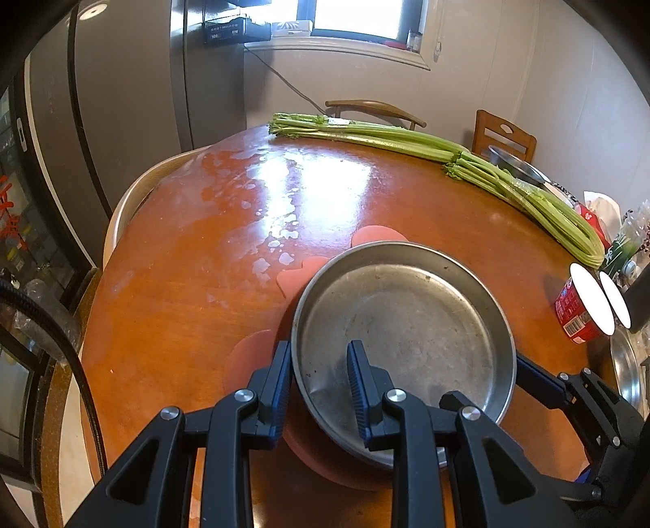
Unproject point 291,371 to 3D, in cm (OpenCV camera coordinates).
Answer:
(-1.4, 4.1, 11.0)

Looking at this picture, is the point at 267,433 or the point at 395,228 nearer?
the point at 267,433

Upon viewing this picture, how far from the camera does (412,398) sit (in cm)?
7.5

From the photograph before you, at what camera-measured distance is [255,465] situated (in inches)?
4.52

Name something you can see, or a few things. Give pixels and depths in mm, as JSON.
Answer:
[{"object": "round wooden table", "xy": [203, 264], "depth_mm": 208}, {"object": "pink mat", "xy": [301, 274], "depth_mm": 211}, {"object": "metal bowl", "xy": [516, 169], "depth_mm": 378}, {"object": "steel plate", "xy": [406, 325], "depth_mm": 149}]

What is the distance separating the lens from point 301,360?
0.408 ft

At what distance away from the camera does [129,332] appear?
156 mm

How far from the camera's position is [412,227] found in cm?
27.1

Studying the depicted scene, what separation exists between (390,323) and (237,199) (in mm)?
229

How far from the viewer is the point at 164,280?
192mm

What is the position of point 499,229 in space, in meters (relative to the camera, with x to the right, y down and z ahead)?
(0.269, -0.082, 0.304)

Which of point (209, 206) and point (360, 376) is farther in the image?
point (209, 206)

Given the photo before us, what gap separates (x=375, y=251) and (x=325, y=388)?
0.297ft

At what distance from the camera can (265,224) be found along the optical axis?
24.9 centimetres

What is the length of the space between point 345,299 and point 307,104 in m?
1.284

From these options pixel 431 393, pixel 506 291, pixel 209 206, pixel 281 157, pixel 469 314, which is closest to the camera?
pixel 431 393

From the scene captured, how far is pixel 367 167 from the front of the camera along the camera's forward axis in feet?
1.195

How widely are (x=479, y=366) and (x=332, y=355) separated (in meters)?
0.095
